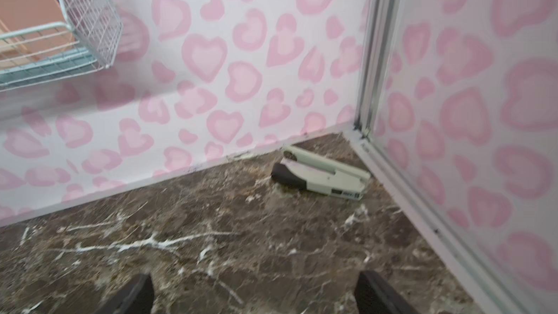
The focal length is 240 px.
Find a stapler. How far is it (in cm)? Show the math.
Position in the image: (320, 177)
Opposite edges: (277, 161), (365, 192)
Size in the image = sqrt((365 - 277)^2 + (192 - 161)^2) = 93 px
True size ≈ 14.3 cm
Depth = focal length * true size / size in the image = 240 * 14.3 / 93 = 36.9 cm
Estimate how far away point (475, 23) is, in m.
0.28
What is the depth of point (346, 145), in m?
0.46
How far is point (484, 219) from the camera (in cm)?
32.7
